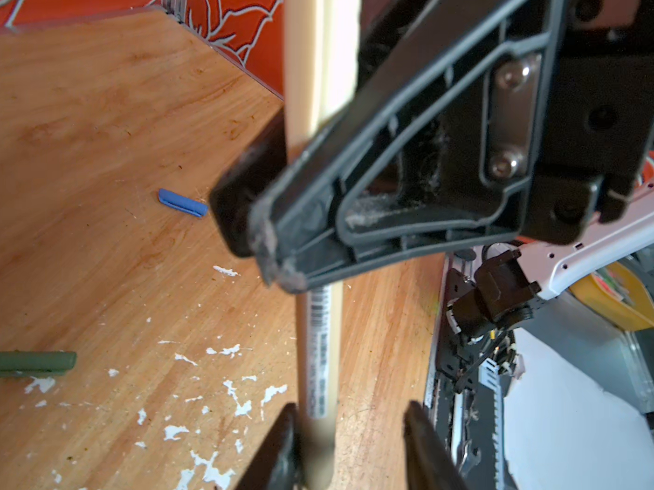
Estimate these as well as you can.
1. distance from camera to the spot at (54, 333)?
29.4 centimetres
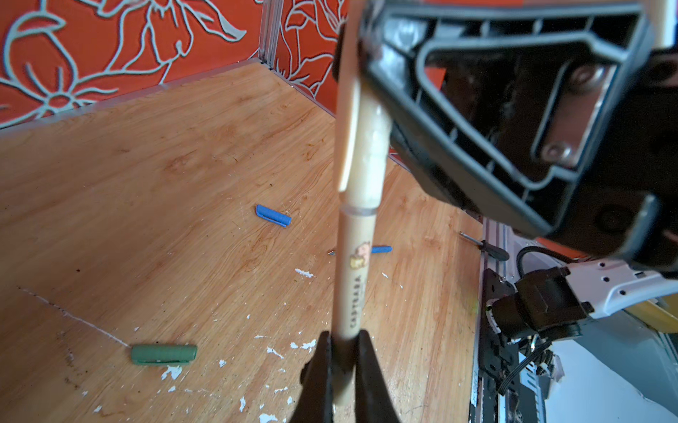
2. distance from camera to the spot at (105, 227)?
30.6 centimetres
